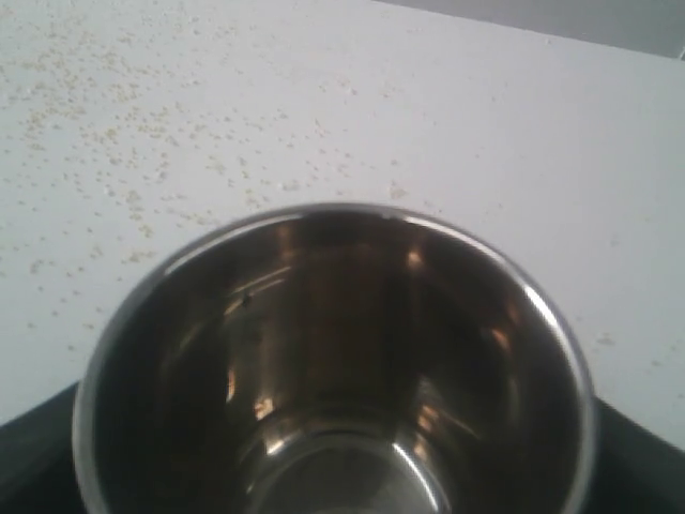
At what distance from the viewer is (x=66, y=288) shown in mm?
208

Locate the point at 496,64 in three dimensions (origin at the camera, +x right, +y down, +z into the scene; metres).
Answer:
(0.104, -0.117, 0.360)

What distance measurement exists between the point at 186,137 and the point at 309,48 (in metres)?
0.123

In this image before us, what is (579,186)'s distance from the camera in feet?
0.906

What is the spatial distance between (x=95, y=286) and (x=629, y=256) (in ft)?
0.762

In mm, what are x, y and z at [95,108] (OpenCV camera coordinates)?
(-134, -70, 289)

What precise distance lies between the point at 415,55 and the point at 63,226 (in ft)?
0.803

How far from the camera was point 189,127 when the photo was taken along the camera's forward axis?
0.930ft

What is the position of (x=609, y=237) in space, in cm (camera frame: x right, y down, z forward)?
(12.7, 0.0, 25.2)

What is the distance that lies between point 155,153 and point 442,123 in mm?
159

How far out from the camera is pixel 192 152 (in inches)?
10.61

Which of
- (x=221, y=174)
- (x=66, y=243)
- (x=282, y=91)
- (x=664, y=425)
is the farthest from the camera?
(x=282, y=91)

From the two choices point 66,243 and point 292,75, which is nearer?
point 66,243

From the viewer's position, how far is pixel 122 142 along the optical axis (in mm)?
271

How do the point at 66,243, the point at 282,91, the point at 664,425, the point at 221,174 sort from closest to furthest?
the point at 664,425 → the point at 66,243 → the point at 221,174 → the point at 282,91

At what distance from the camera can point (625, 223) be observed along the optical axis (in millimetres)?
260

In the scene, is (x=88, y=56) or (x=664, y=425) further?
(x=88, y=56)

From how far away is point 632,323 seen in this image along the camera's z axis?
21.9cm

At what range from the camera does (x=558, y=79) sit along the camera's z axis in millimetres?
353

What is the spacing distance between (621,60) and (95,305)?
1.231ft

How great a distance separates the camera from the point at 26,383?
7.10 inches

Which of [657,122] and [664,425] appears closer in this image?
[664,425]

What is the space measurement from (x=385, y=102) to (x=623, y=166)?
0.137m
